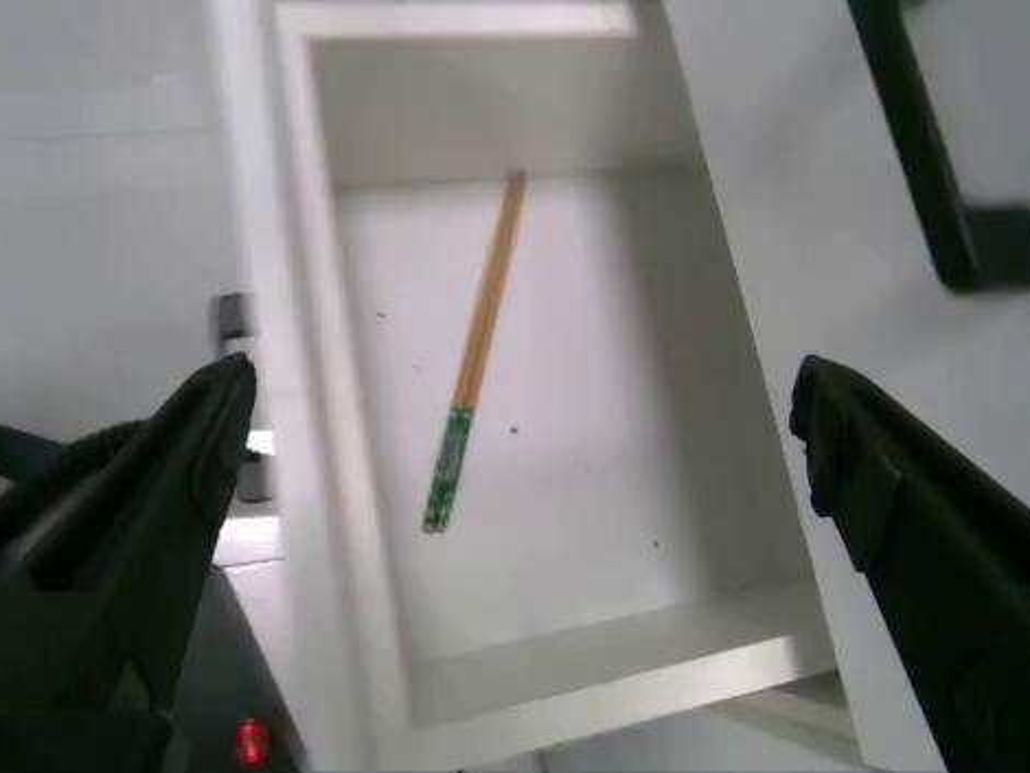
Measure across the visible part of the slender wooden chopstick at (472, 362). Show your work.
True size ≈ 22.5 cm
Endpoints: (433, 531), (518, 173)
Size in the image = √((518 − 433)² + (531 − 173)²) = 368 px
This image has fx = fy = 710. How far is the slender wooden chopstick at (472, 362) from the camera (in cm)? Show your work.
Depth = focal length × true size ÷ size in the image = 710 × 22.5 ÷ 368 = 43.4 cm
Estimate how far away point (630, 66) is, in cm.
36.3
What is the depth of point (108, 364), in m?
0.73
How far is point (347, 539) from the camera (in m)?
0.27
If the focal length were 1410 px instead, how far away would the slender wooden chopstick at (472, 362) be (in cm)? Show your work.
Depth = focal length × true size ÷ size in the image = 1410 × 22.5 ÷ 368 = 86.2 cm
